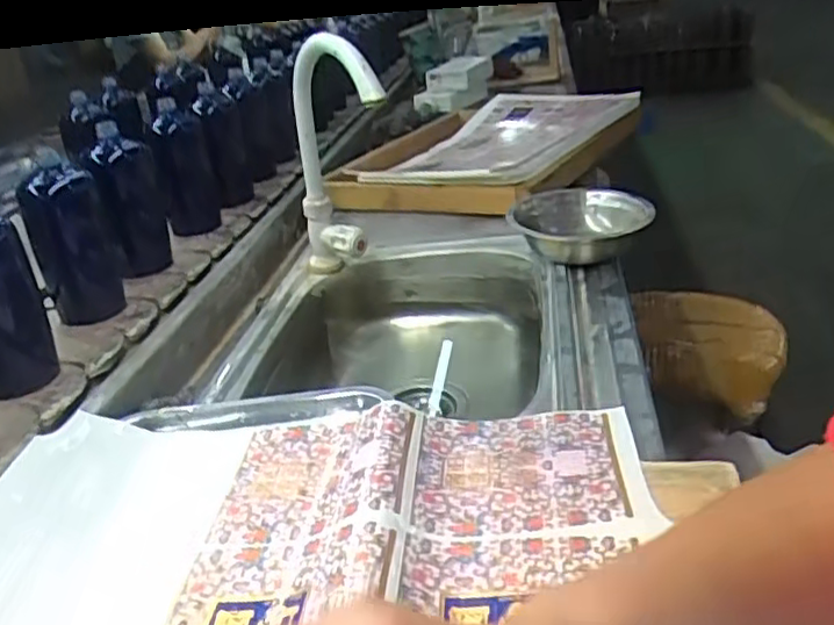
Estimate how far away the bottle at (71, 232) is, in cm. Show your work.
Endpoints: (48, 162), (93, 323)
Physical size ≈ 19.2 cm
Apparent size = √((93 - 48)² + (323 - 162)²) = 167 px
Focal length ≈ 740 px
Depth = focal length × physical size / apparent size = 740 × 19.2 / 167 = 85.1 cm
